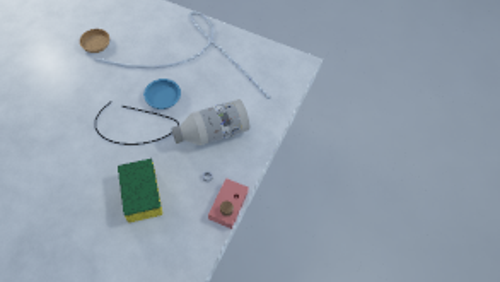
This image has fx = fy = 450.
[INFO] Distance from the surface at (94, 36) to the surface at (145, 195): 409 millimetres
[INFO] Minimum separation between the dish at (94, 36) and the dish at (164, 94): 138 millimetres
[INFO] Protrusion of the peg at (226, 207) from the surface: 14 millimetres
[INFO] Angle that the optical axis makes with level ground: 59 deg
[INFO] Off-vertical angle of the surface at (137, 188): 90 deg
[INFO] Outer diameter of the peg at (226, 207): 21 millimetres
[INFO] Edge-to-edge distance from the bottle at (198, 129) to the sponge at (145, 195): 52 millimetres
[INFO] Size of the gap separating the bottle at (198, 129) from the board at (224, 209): 73 millimetres
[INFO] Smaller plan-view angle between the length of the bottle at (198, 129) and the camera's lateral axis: 22 deg
